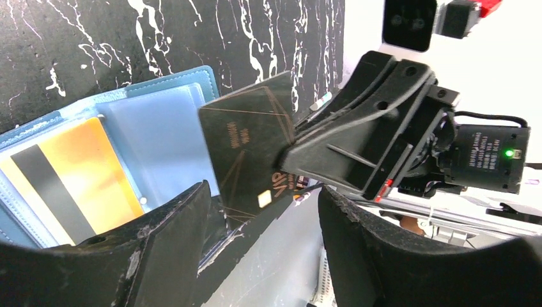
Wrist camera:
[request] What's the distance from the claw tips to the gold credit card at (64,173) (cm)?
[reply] 11.6 cm
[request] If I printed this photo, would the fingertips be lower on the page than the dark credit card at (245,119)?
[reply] yes
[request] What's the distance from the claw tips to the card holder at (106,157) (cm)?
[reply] 10.7 cm
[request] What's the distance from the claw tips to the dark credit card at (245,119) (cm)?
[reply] 3.9 cm
